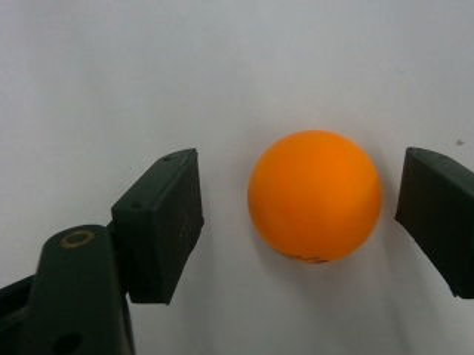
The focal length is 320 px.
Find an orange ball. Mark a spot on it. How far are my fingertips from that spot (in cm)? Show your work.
Where the fingertips would meet: at (303, 196), depth ≈ 11.2 cm
Orange ball: at (314, 195), depth ≈ 8.5 cm
Forward = object depth - fingertip depth = 8.5 - 11.2 = -2.7 cm
Right of the fingertips ≈ 0.1 cm
Down from the fingertips ≈ -0.2 cm
Total distance = sqrt(forward^2 + right^2 + down^2) = sqrt((-2.7)^2 + 0.1^2 + (-0.2)^2) = 2.7 cm
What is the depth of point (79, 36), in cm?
13.4
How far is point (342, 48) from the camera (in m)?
0.12
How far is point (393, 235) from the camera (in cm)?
11.5
